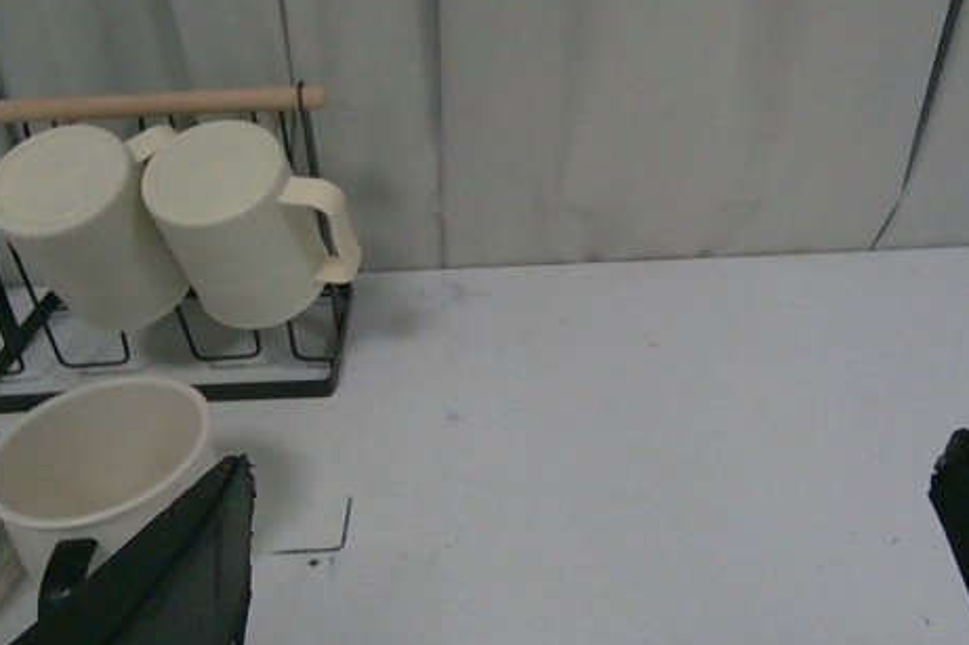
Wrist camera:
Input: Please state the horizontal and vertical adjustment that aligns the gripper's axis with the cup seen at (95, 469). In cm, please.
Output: left 20.3 cm, then down 21.7 cm
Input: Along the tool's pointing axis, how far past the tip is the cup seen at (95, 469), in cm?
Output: approximately 22.7 cm
